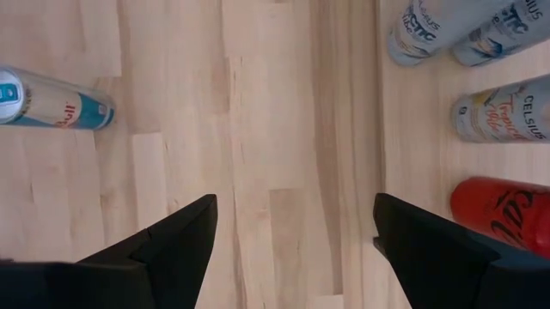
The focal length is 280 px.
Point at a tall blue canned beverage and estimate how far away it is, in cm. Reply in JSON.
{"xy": [43, 102], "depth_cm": 25.0}
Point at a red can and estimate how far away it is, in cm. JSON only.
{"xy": [499, 206], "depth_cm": 25.2}
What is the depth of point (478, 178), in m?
0.31
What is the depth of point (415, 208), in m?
0.09
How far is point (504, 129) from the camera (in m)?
0.25
